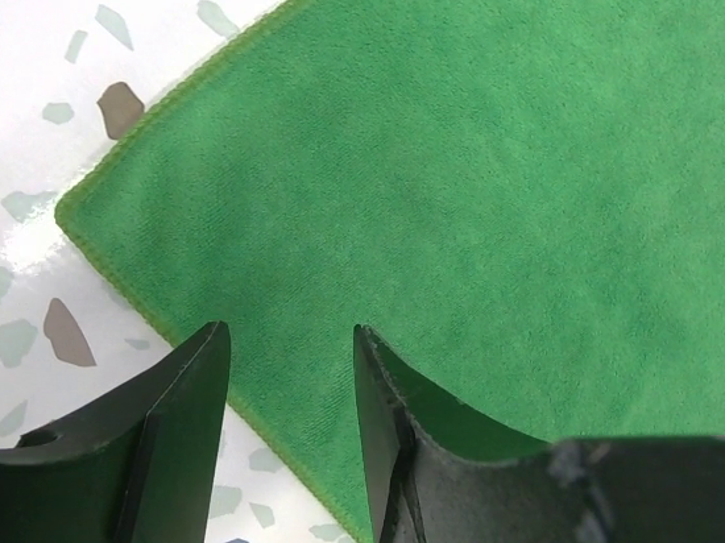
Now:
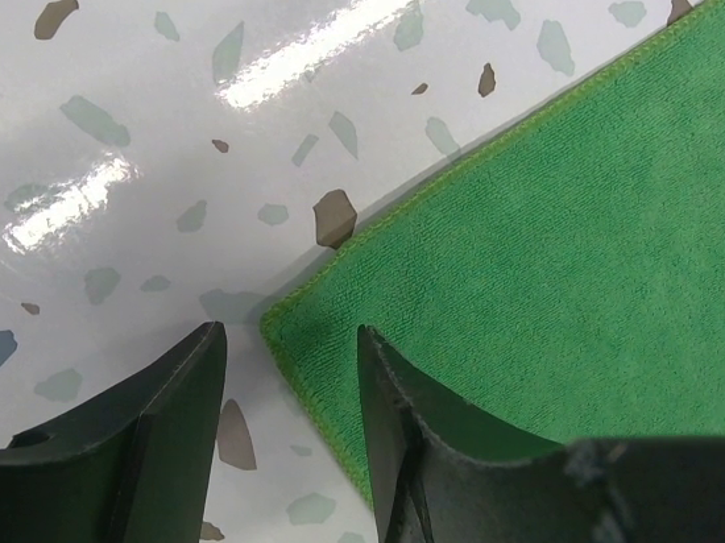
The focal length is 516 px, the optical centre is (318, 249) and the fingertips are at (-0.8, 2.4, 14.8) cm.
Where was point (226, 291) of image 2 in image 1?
[26, 193]
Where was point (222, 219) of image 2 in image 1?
[6, 122]
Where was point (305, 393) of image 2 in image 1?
[121, 284]
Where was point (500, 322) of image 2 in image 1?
[315, 198]
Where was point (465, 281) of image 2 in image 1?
[268, 159]
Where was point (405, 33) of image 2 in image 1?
out of view
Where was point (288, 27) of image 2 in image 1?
out of view
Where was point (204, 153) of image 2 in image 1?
out of view
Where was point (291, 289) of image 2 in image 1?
[89, 183]
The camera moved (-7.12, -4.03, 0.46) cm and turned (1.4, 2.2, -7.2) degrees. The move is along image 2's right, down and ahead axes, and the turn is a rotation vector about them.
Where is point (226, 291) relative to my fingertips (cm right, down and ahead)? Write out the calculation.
Match in image 1: (26, 193)
Lens distortion: small
Corrected for the turn = (26, 193) rotated by (-1.4, -2.2, 7.2) degrees = (9, 167)
Parallax in x = 9 - 226 = -217 px
Pixels from centre = 9 - 318 = -309 px
Depth = (focal length * move right - pixels from centre * move ahead) / parallax = (516 * (-7.12) - (-309) * 0.46) / (-217) = (-3673.92 - (-142.14)) / (-217) = -3531.78 / (-217) = 16.3 cm
Right of the camera = (x - centre x) * depth / focal length = (226 - 318) * 16.3 / 516 = -2.9 cm
Down from the camera = (y - centre y) * depth / focal length = (291 - 249) * 16.3 / 516 = 1.3 cm
From the fingertips = (right, down, depth) - fingertips = (-2.9, 1.3, 16.3) - (-0.8, 2.4, 14.8) = (-2.1, -1.1, 1.5) cm
Between the fingers? no
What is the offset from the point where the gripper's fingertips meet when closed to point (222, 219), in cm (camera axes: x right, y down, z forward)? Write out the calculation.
Match in image 1: (6, 122)
Lens distortion: small
Corrected for the turn = (6, 122) rotated by (-1.4, -2.2, 7.2) degrees = (-1, 93)
Parallax in x = -1 - 222 = -223 px
Pixels from centre = -1 - 318 = -319 px
Depth = (focal length * move right - pixels from centre * move ahead) / parallax = (516 * (-7.12) - (-319) * 0.46) / (-223) = (-3673.92 - (-146.74)) / (-223) = -3527.18 / (-223) = 15.8 cm
Right of the camera = (x - centre x) * depth / focal length = (222 - 318) * 15.8 / 516 = -2.9 cm
Down from the camera = (y - centre y) * depth / focal length = (219 - 249) * 15.8 / 516 = -0.9 cm
From the fingertips = (right, down, depth) - fingertips = (-2.9, -0.9, 15.8) - (-0.8, 2.4, 14.8) = (-2.1, -3.3, 1.0) cm
Between the fingers? no
